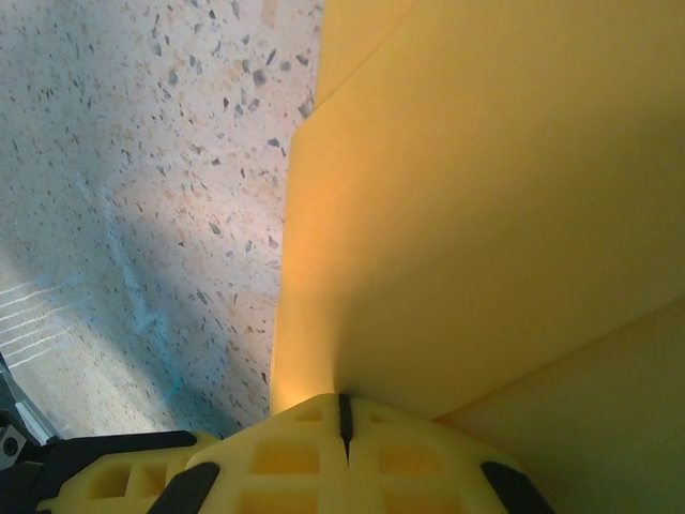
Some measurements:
farther item, the surface at (14,346) vs the paper @ (482,205): surface at (14,346)
distance between the paper @ (482,205) and the surface at (565,431) (cm): 4
camera range to the surface at (116,418) (cm): 25
farther item, the surface at (431,285) vs the surface at (139,56): surface at (139,56)
depth at the surface at (565,431) (cm): 6
estimated 3D distance, the surface at (14,346) to the surface at (431,285) (cm): 51
the surface at (322,344) depth estimate (cm): 9
